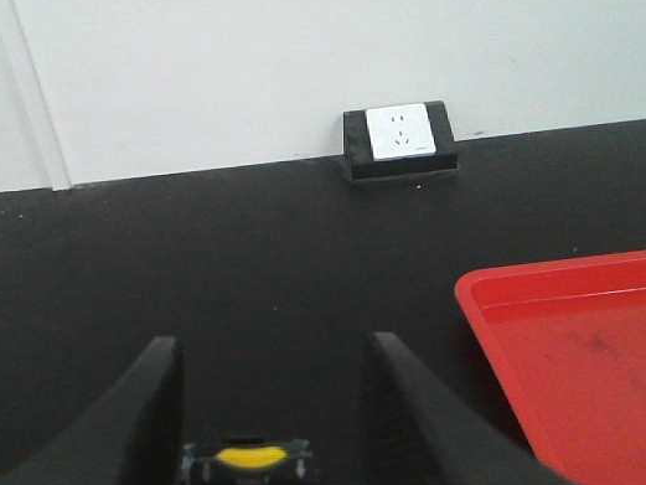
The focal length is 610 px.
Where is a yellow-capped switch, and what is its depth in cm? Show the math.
Pixel: (247, 458)
Edges: (219, 459), (287, 455)
Span in pixels = sqrt((287 - 219)^2 + (459 - 455)^2) = 68 px
True span ≈ 1.2 cm
Depth = focal length * true span / span in pixels = 610 * 1.2 / 68 = 10.8 cm
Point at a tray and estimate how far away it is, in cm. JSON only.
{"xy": [583, 336], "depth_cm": 54.8}
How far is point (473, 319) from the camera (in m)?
0.538
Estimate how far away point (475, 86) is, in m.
0.893
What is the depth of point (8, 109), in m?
0.880
